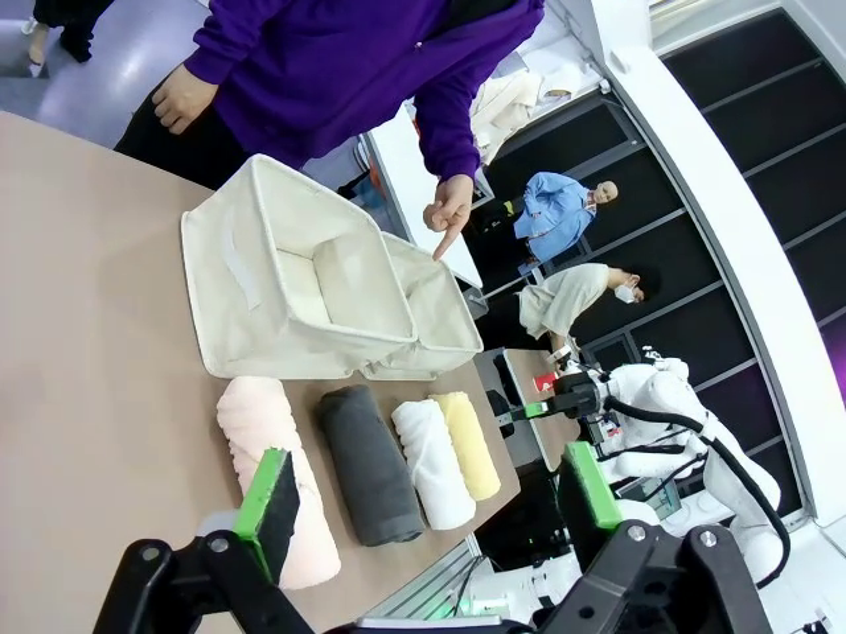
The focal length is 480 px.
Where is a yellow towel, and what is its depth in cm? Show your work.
Pixel: (463, 422)
Endpoints: (448, 393), (490, 496)
Apparent span = sqrt((490 - 448)^2 + (496 - 393)^2) = 111 px
Real span: about 21.7 cm
Distance = focal length * real span / apparent span = 480 * 21.7 / 111 = 93.8 cm
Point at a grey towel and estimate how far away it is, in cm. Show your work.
Pixel: (377, 489)
Endpoints: (343, 388), (394, 541)
Apparent span = sqrt((394 - 343)^2 + (541 - 388)^2) = 161 px
Real span: about 20.1 cm
Distance = focal length * real span / apparent span = 480 * 20.1 / 161 = 59.9 cm
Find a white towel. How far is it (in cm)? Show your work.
Pixel: (418, 422)
Endpoints: (410, 402), (456, 527)
Apparent span = sqrt((456 - 410)^2 + (527 - 402)^2) = 133 px
Real span: about 21.1 cm
Distance = focal length * real span / apparent span = 480 * 21.1 / 133 = 76.2 cm
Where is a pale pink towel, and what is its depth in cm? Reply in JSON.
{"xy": [254, 410], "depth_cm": 43.9}
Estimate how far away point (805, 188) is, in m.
3.26
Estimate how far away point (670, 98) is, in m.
3.82
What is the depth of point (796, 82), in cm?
324.0
